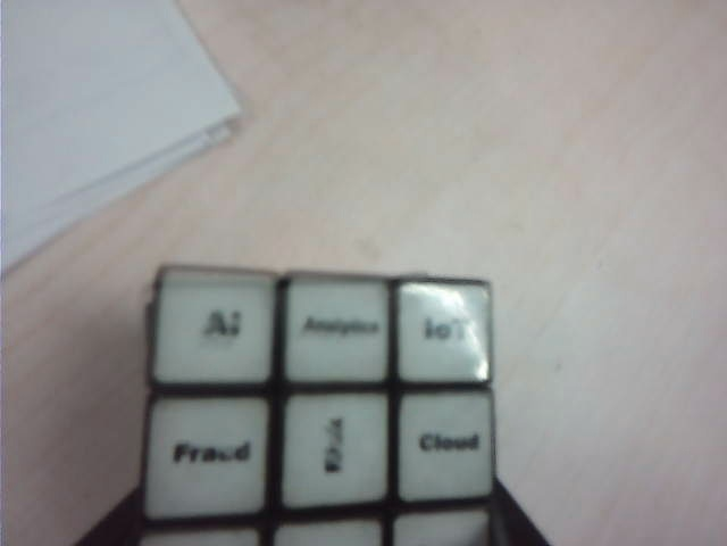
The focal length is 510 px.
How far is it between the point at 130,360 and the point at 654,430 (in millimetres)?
156

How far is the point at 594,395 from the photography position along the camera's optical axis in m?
0.16

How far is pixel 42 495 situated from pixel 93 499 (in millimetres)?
11

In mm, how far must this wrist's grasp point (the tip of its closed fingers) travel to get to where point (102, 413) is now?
61

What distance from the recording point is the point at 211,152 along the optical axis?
0.14 meters

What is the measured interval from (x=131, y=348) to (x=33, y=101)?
6.4 cm

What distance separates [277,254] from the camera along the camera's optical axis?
13.7cm

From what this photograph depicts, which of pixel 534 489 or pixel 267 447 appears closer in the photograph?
pixel 267 447

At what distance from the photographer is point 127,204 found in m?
0.13

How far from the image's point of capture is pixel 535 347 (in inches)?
6.15

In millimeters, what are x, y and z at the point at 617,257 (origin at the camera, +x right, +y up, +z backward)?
(79, 5, -168)

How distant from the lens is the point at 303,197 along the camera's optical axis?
0.14 meters

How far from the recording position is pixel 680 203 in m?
0.18

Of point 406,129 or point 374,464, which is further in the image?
point 406,129

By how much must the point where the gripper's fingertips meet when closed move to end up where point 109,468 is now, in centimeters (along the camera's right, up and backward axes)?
(-5.2, -0.7, -2.6)

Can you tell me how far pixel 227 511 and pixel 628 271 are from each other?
0.14 meters

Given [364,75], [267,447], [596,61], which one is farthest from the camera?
[596,61]

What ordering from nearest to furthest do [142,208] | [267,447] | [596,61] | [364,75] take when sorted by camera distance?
[267,447] < [142,208] < [364,75] < [596,61]

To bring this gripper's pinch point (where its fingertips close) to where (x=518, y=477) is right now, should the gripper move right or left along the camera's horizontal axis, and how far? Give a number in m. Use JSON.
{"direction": "right", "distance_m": 0.051}

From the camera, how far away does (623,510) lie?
15.8 centimetres

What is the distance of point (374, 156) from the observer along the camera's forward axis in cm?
14.8

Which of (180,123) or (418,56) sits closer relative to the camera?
(180,123)

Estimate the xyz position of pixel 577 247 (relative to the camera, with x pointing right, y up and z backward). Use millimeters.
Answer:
(65, 9, -164)

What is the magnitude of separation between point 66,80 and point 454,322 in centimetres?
11.2

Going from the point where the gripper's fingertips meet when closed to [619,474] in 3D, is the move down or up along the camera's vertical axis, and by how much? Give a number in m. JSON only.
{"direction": "down", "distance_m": 0.024}

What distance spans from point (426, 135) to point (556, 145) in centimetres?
4.5

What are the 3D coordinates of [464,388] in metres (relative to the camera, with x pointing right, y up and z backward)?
(0.015, -0.019, -0.086)
